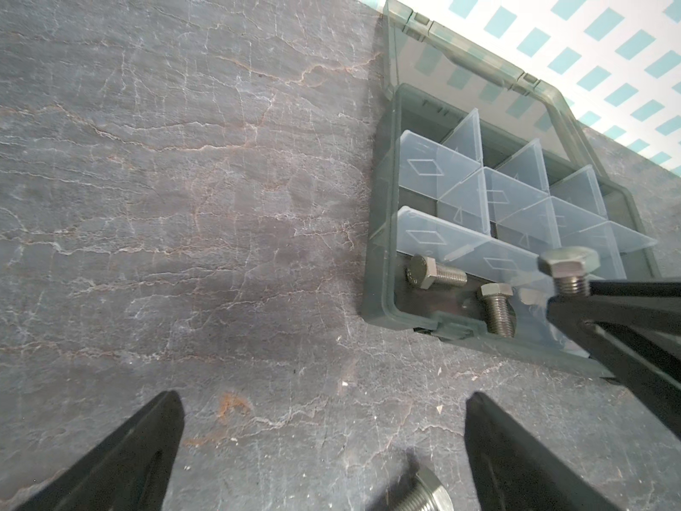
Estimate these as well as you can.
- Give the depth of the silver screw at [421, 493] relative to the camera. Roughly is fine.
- 180 millimetres
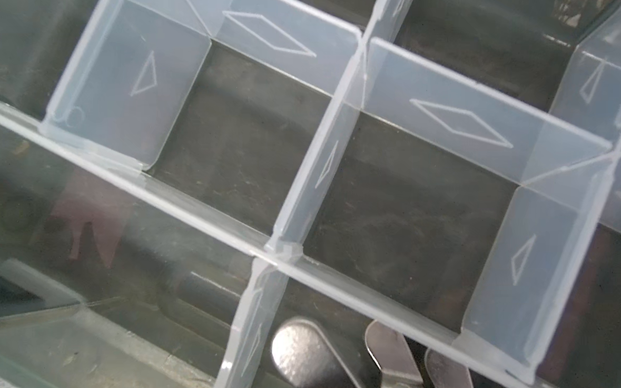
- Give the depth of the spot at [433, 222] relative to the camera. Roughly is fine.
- 145 millimetres
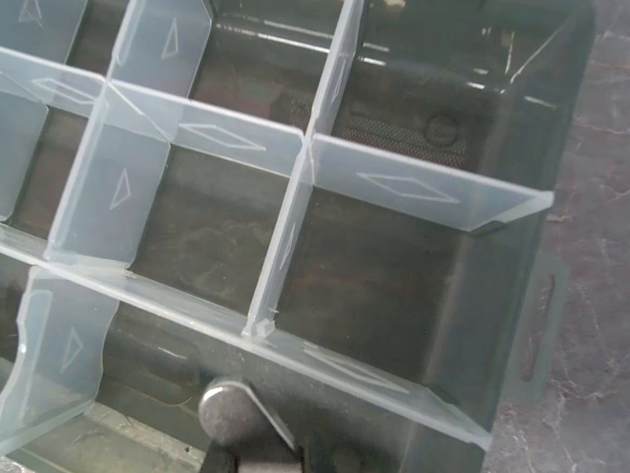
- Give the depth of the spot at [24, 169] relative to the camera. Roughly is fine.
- 171 millimetres
